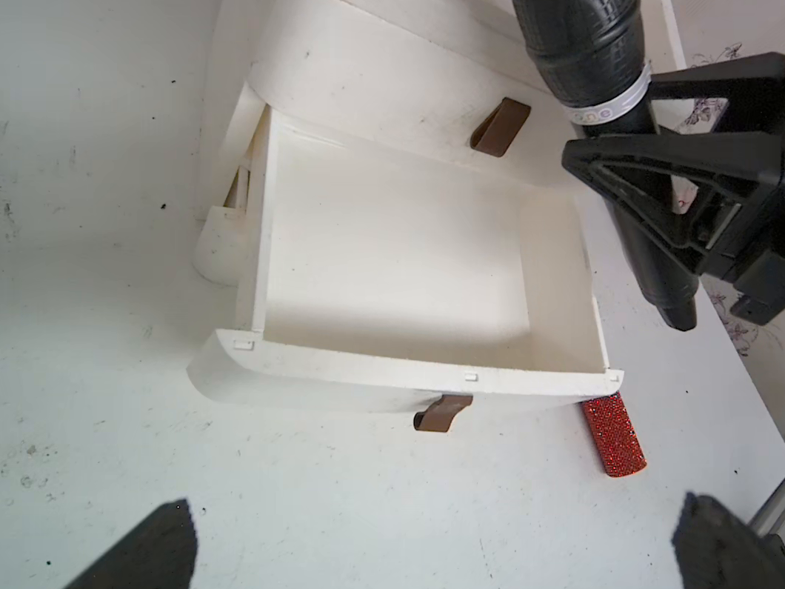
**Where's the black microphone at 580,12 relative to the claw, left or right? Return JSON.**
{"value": "right"}

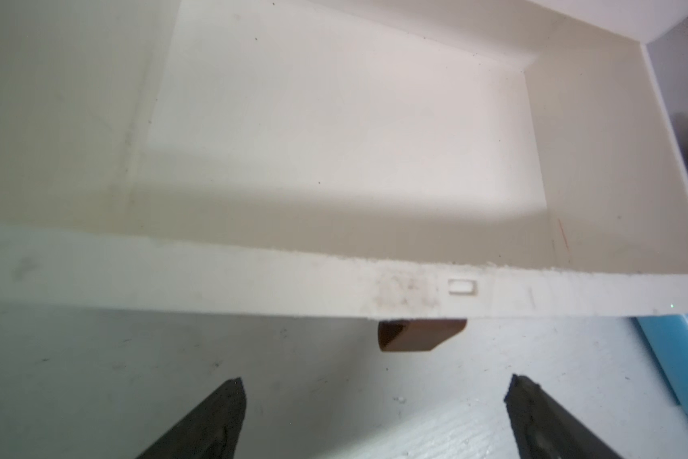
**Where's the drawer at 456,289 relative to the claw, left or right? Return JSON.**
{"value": "right"}

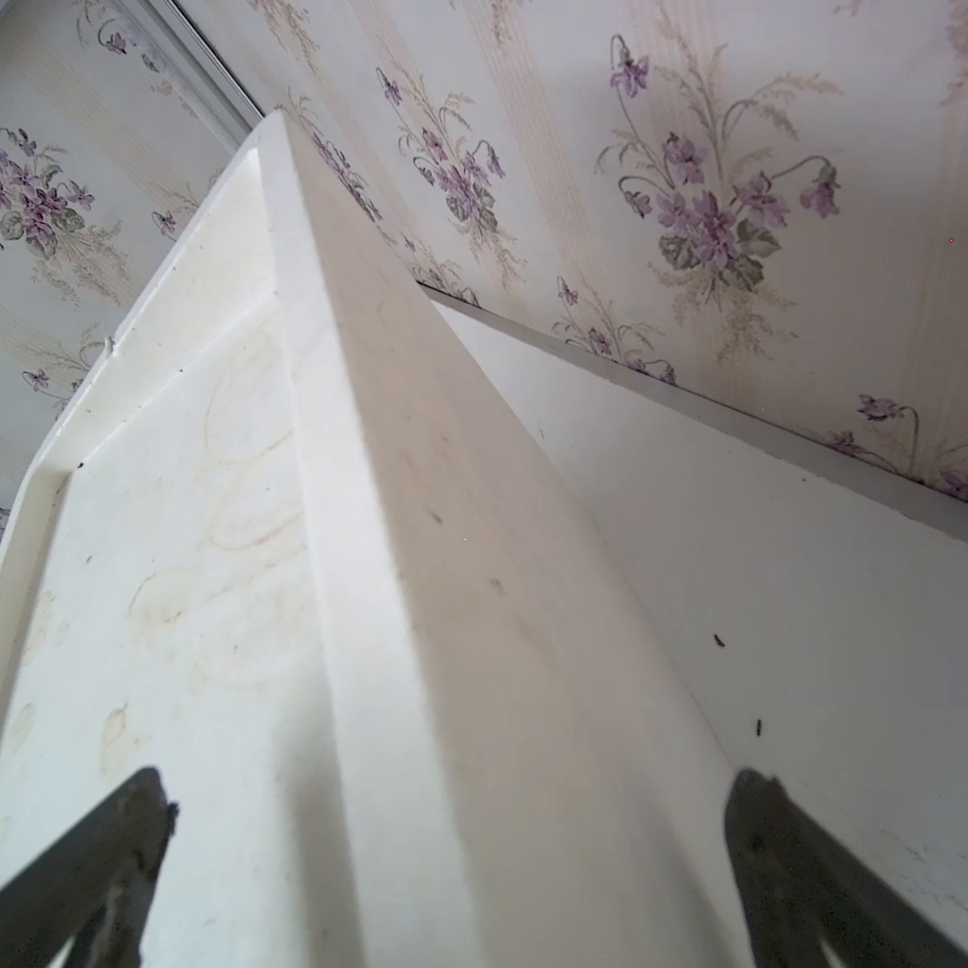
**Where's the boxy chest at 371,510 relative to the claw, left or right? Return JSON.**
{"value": "left"}

